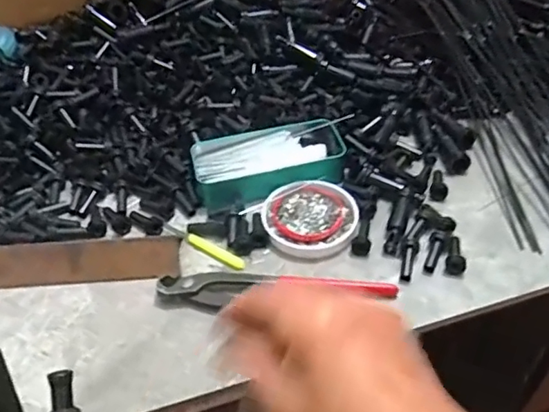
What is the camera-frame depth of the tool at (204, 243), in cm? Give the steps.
Edges: (163, 223), (244, 268)
Actual size parallel to the image plane ≈ 8.6 cm
Size in pixels = √((244 − 163)² + (268 − 223)²) = 93 px
Focal length ≈ 540 px
Distance = focal length × actual size ÷ size in pixels = 540 × 8.6 ÷ 93 = 49.9 cm
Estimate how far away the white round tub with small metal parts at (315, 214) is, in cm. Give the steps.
Edges: (261, 219), (359, 219)
Actual size parallel to the image plane ≈ 9.5 cm
Size in pixels = 359 − 261 = 98 px
Distance = focal length × actual size ÷ size in pixels = 540 × 9.5 ÷ 98 = 52.3 cm
